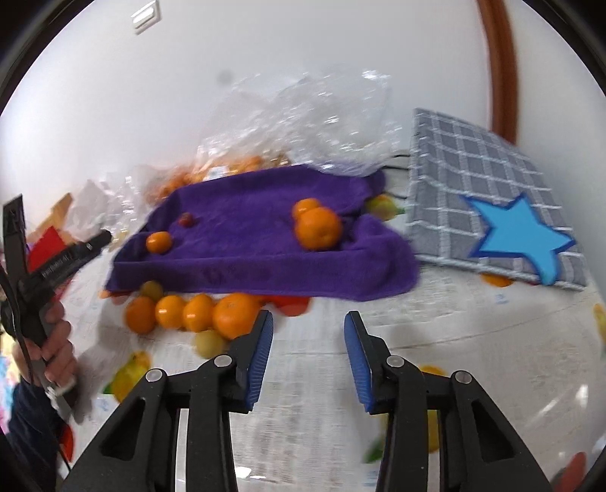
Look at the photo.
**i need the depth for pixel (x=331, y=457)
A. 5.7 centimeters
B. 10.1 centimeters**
B. 10.1 centimeters

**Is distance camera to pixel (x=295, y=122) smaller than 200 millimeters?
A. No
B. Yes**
A. No

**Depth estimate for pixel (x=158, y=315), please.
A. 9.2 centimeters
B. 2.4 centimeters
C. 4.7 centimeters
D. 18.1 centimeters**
D. 18.1 centimeters

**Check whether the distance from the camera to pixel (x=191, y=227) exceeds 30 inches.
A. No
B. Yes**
A. No

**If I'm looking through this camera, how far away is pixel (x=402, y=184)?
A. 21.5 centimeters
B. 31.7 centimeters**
B. 31.7 centimeters

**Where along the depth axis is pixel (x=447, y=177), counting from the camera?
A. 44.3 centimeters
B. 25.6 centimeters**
B. 25.6 centimeters

